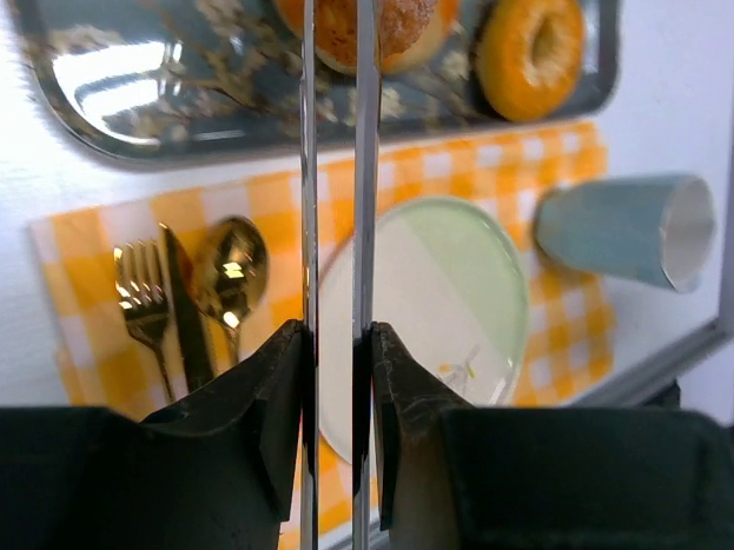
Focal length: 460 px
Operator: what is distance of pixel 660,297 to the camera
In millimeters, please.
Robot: 561 mm
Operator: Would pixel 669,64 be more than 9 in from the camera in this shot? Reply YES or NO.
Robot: YES
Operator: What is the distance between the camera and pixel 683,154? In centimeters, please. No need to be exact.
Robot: 54 cm
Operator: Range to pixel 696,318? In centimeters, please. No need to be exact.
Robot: 63 cm
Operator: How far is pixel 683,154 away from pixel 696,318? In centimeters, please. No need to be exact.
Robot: 23 cm
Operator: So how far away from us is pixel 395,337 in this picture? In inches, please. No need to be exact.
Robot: 5 in
